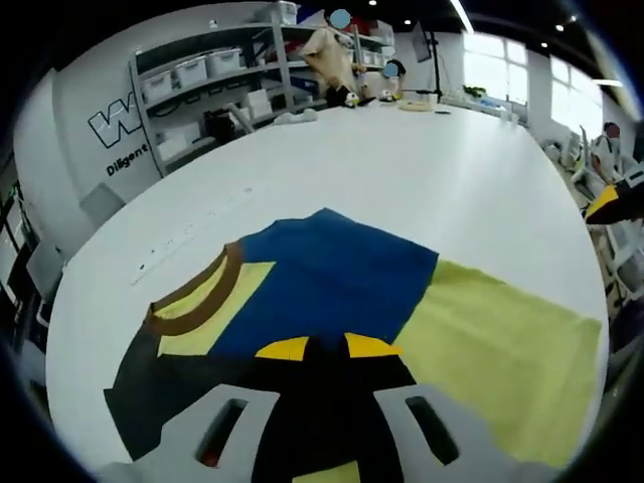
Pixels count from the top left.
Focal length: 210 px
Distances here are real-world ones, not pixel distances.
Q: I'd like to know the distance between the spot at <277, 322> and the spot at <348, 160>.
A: Roughly 0.331m.
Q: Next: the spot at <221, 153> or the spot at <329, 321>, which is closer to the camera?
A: The spot at <329, 321>.
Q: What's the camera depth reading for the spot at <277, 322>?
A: Roughly 0.156m.
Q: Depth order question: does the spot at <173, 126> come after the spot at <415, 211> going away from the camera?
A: Yes.
